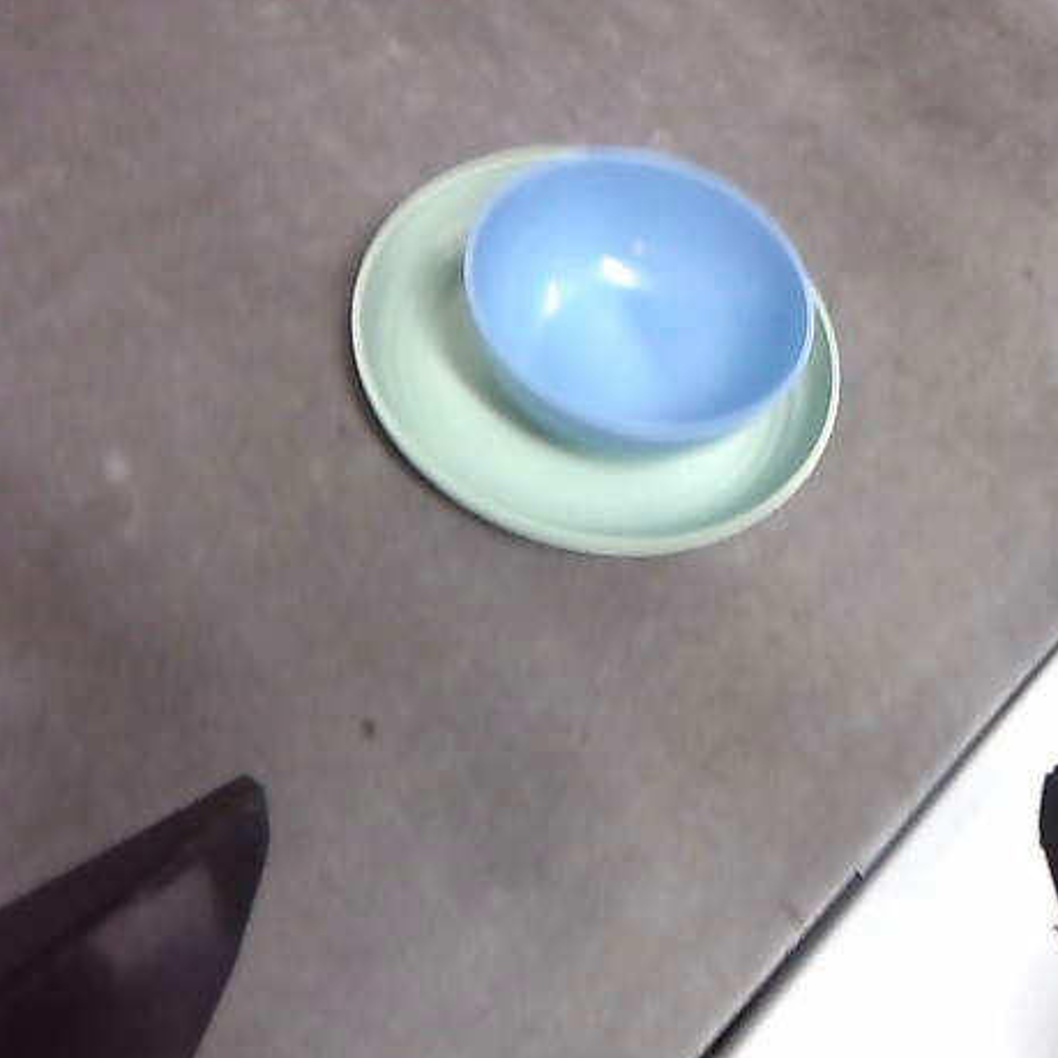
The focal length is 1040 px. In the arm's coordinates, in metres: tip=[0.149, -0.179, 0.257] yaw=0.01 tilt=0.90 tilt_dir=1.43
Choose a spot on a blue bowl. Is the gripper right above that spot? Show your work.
Blue bowl: at (637, 293)
Where the gripper would land: (520, 1027)
Gap right in the picture ≈ 0.032 m
Gap up in the picture ≈ 0.294 m
Picture right, in the arm's axes = (cos(yaw), sin(yaw)) = (cos(0.01), sin(0.01)) = (1.000, 0.010)
Picture up, in the arm's axes = (-sin(yaw), cos(yaw)) = (-0.010, 1.000)
Move = gap right * picture right + gap up * picture up = 0.032 * (1.000, 0.010) + 0.294 * (-0.010, 1.000) = (0.029, 0.294) m
Goal = tip + move = (0.149, -0.179) + (0.029, 0.294) = (0.178, 0.115) m
Length of the move = sqrt(0.029^2 + 0.294^2) = 0.295 m
Lined up (within 0.02 m)? 0.295 >= 0.02, so no
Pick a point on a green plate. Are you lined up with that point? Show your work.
Green plate: at (540, 489)
Where the gripper would land: (520, 1027)
Gap right in the picture ≈ -0.005 m
Gap up in the picture ≈ 0.188 m
Picture right, in the arm's axes = (cos(yaw), sin(yaw)) = (cos(0.01), sin(0.01)) = (1.000, 0.010)
Picture up, in the arm's axes = (-sin(yaw), cos(yaw)) = (-0.010, 1.000)
Move = gap right * picture right + gap up * picture up = -0.005 * (1.000, 0.010) + 0.188 * (-0.010, 1.000) = (-0.007, 0.188) m
Goal = tip + move = (0.149, -0.179) + (-0.007, 0.188) = (0.142, 0.009) m
Length of the move = sqrt((-0.007)^2 + 0.188^2) = 0.188 m
Lined up (within 0.02 m)? 0.188 >= 0.02, so no
